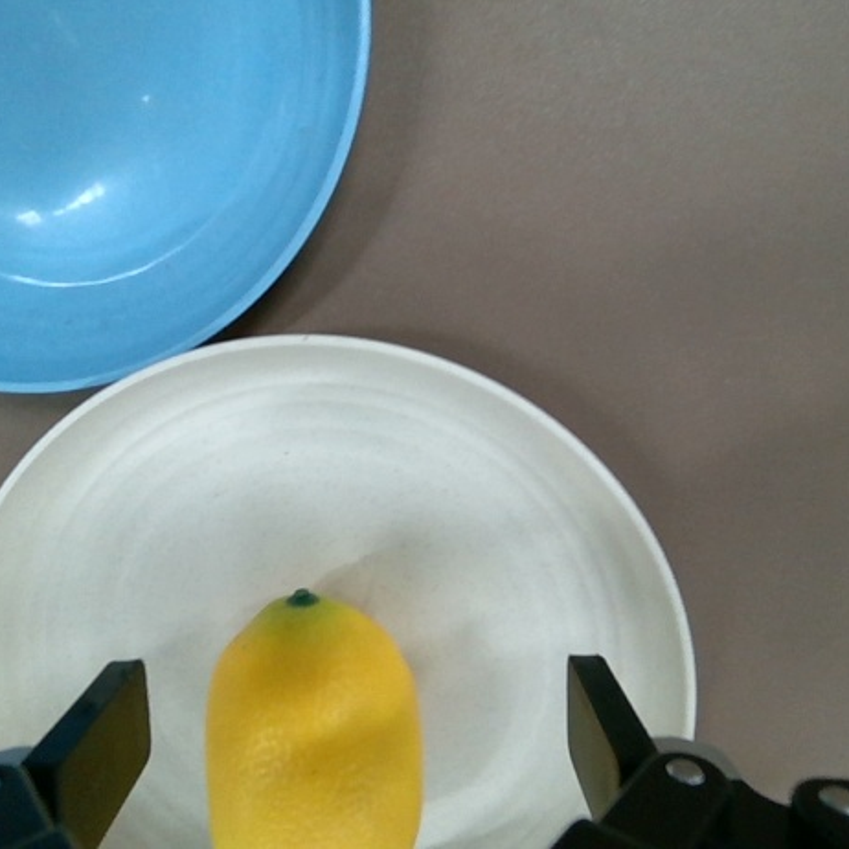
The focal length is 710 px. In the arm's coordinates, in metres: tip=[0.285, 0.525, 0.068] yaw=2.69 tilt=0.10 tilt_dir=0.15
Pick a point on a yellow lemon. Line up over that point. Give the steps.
Yellow lemon: pixel (313, 730)
Spot straight below the gripper: (384, 568)
Offset right in the image ≈ -0.013 m
Offset up in the image ≈ -0.020 m
Image right, in the arm's axes = (cos(yaw), sin(yaw)) = (cos(2.69), sin(2.69)) = (-0.900, 0.436)
Image up, in the arm's axes = (-sin(yaw), cos(yaw)) = (-0.436, -0.900)
Move = offset right · image right + offset up · image up = -0.013 · (-0.900, 0.436) + (-0.020) · (-0.436, -0.900) = (0.020, 0.012) m
Goal = tip + move = (0.285, 0.525) + (0.020, 0.012) = (0.305, 0.537) m
Length of the move = √(0.020² + 0.012²) = 0.023 m
Lined up before the move (within 0.02 m)? 0.023 ≥ 0.02, so no
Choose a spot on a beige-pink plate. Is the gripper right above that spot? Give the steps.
Beige-pink plate: pixel (456, 464)
Spot straight below the gripper: (384, 568)
Offset right in the image ≈ 0.023 m
Offset up in the image ≈ 0.036 m
Image right, in the arm's axes = (cos(yaw), sin(yaw)) = (cos(2.69), sin(2.69)) = (-0.900, 0.436)
Image up, in the arm's axes = (-sin(yaw), cos(yaw)) = (-0.436, -0.900)
Move = offset right · image right + offset up · image up = 0.023 · (-0.900, 0.436) + 0.036 · (-0.436, -0.900) = (-0.036, -0.022) m
Goal = tip + move = (0.285, 0.525) + (-0.036, -0.022) = (0.249, 0.503) m
Length of the move = √((-0.036)² + (-0.022)²) = 0.042 m
Lined up (within 0.02 m)? 0.042 ≥ 0.02, so no
